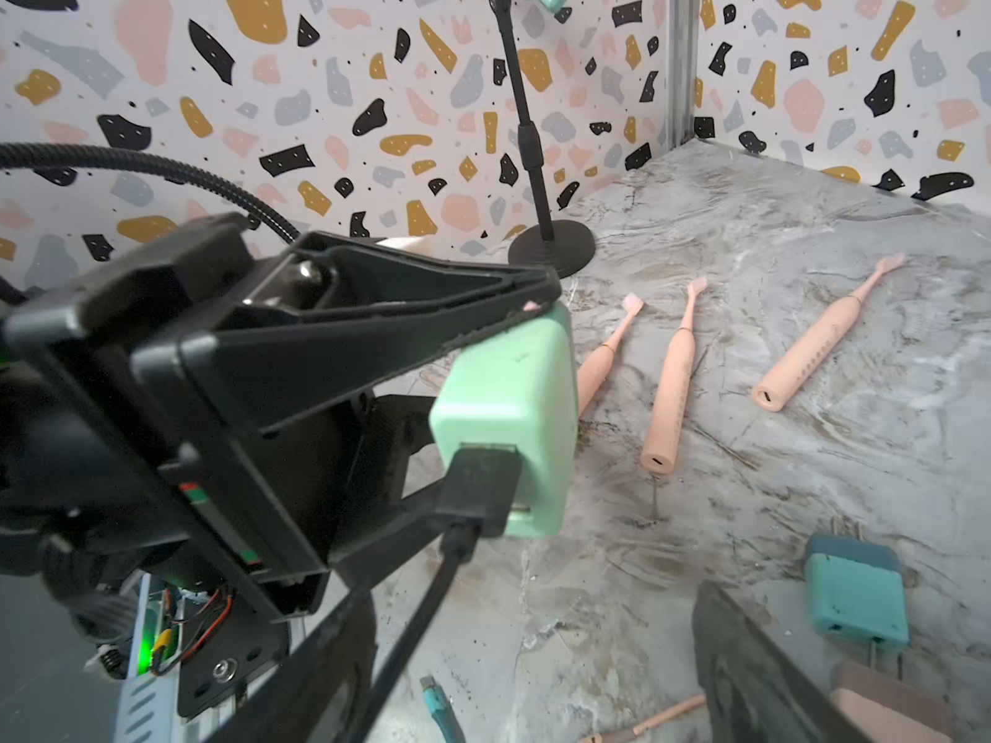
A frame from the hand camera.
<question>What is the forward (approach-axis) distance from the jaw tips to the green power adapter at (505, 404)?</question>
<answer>0.008 metres</answer>
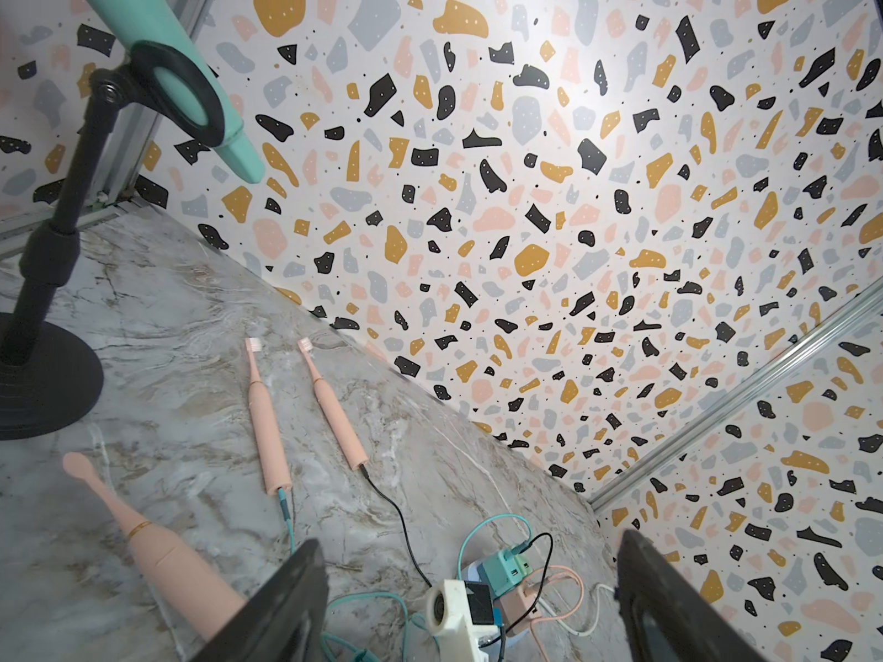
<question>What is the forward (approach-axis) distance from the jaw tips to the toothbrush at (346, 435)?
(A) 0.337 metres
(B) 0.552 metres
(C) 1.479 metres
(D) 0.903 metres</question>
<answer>(A)</answer>
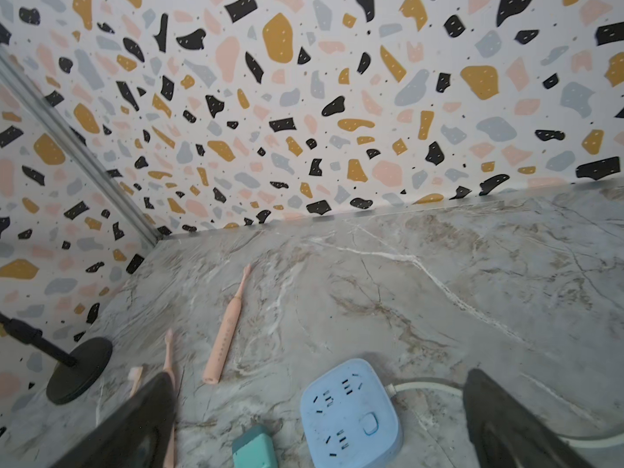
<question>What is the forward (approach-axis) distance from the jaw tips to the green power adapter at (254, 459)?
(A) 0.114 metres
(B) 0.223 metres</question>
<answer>(A)</answer>
